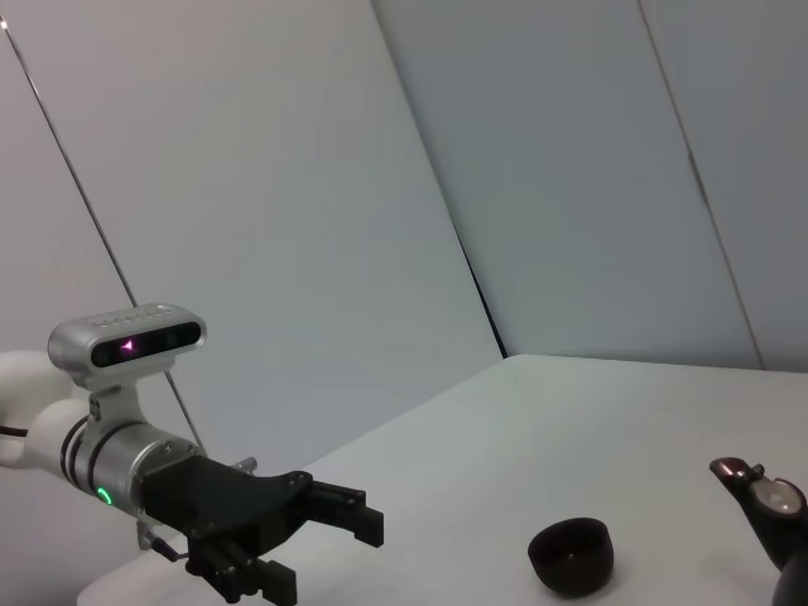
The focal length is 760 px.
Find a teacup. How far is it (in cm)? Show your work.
Location: (571, 557)
Opposite edges: (537, 576), (610, 540)
Apparent size = √((610 - 537)² + (576 - 540)²) = 81 px
Actual size ≈ 4.9 cm
Depth = focal length · actual size / apparent size = 760 · 4.9 / 81 = 46.0 cm
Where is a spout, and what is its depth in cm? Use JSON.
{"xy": [756, 496], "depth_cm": 33.6}
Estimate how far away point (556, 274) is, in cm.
89.6
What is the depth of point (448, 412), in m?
0.92
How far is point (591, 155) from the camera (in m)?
0.76
